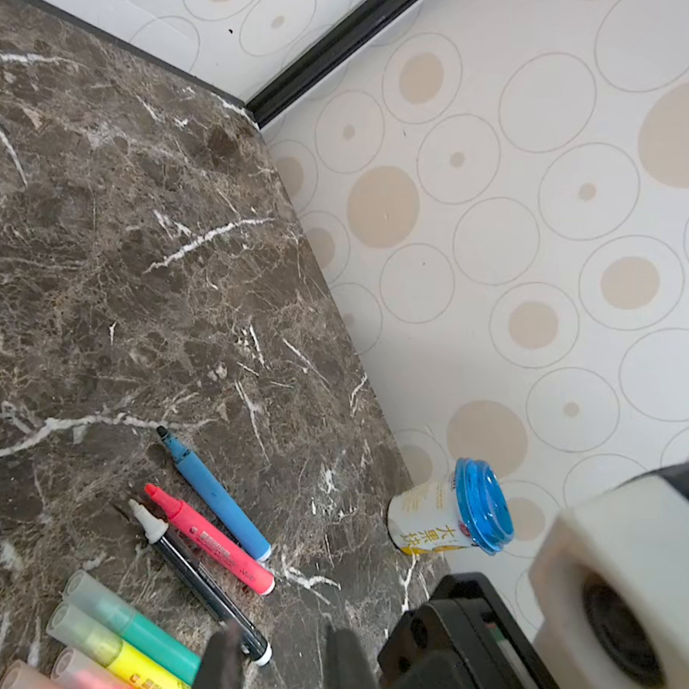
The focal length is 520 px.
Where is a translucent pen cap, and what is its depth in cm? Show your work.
Pixel: (77, 629)
Opposite edges: (52, 615), (119, 653)
Size in pixels = √((119 - 52)² + (653 - 615)²) = 77 px
Real size ≈ 3.9 cm
Depth = focal length · real size / size in pixels = 520 · 3.9 / 77 = 26.3 cm
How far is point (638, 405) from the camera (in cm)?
63.0
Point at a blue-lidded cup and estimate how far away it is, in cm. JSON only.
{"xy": [448, 513], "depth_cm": 53.7}
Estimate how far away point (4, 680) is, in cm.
22.5
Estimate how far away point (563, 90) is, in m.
0.615
